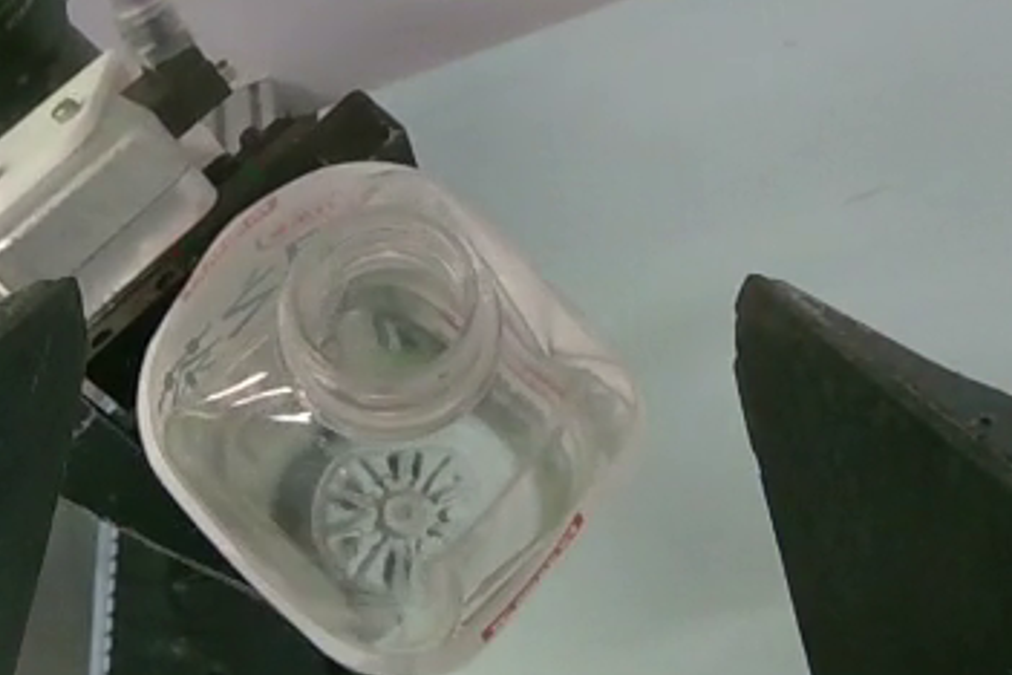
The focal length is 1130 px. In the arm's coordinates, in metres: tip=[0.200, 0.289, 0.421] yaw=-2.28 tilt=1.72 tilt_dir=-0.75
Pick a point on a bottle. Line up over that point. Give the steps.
Bottle: pixel (387, 422)
Spot straight below the gripper: (500, 494)
Error right in the image ≈ -0.012 m
Error up in the image ≈ 0.004 m
Image right, in the arm's axes = (cos(yaw), sin(yaw)) = (cos(-2.28), sin(-2.28)) = (-0.651, -0.759)
Image up, in the arm's axes = (-sin(yaw), cos(yaw)) = (0.759, -0.651)
Move = error right · image right + error up · image up = -0.012 · (-0.651, -0.759) + 0.004 · (0.759, -0.651) = (0.011, 0.007) m
Goal = tip + move = (0.200, 0.289) + (0.011, 0.007) = (0.211, 0.296) m
Length of the move = √(0.011² + 0.007²) = 0.013 m
Lined up before the move (within 0.02 m)? 0.013 < 0.02, so yes
